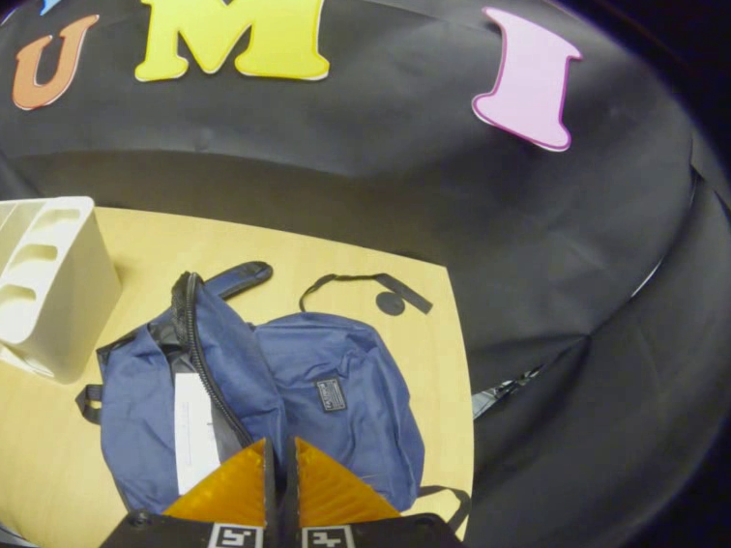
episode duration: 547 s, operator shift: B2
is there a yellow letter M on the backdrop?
Yes, there is
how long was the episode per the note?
547 s
which one is more distant the spot at pixel (348, 203) or the spot at pixel (365, 395)
spot at pixel (348, 203)
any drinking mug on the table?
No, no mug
Looking at this photo, what's the depth of the unzipped blue fabric schoolbag at pixel (334, 408), in centimetres? Leave out the unit.
34.0
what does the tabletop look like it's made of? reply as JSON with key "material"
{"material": "wood"}
Give me the direct distance from the unzipped blue fabric schoolbag at pixel (334, 408) to the spot at pixel (39, 241). [centimetres] Leave out the unit.
48.7
